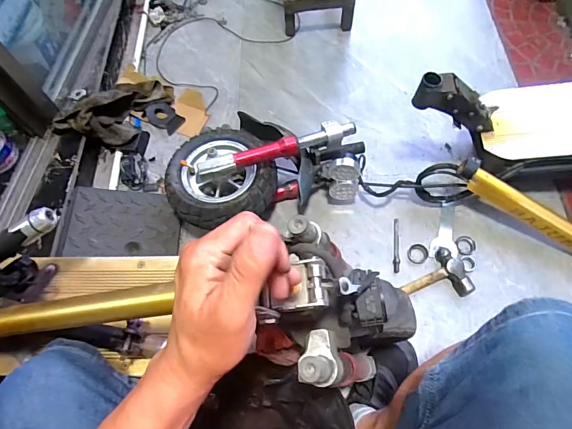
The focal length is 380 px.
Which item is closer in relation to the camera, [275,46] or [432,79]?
[432,79]

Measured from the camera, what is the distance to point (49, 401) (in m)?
0.389

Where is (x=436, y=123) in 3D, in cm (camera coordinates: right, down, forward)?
(40.9, -24.7, 103.0)

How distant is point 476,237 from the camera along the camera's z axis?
0.885 metres

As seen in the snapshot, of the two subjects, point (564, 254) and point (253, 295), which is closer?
point (253, 295)

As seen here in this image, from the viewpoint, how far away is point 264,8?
125.9 centimetres

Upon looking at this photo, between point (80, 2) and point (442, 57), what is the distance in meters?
1.103

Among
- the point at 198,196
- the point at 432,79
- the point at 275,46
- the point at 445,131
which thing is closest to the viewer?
the point at 432,79

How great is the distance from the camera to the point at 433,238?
2.899 ft

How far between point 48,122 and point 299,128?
63.2cm

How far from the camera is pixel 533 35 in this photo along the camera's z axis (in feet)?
3.857

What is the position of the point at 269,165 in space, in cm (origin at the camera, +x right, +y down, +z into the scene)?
(-3.6, -10.7, 82.6)

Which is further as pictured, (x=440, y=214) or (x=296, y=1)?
(x=296, y=1)

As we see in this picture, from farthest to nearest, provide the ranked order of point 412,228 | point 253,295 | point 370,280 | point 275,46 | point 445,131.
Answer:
point 275,46 → point 445,131 → point 412,228 → point 370,280 → point 253,295

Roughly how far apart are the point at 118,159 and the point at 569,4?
149.2cm

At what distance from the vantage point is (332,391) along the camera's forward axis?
64.1 centimetres

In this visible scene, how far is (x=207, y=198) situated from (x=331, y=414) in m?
0.479

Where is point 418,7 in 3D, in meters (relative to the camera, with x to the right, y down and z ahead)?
(0.433, -0.679, 1.243)

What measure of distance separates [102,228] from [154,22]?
0.756 metres

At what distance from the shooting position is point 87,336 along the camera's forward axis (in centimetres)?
58.8

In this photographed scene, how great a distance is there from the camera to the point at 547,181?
0.930 m

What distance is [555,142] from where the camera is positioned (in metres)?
0.810

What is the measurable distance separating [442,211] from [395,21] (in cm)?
68.4
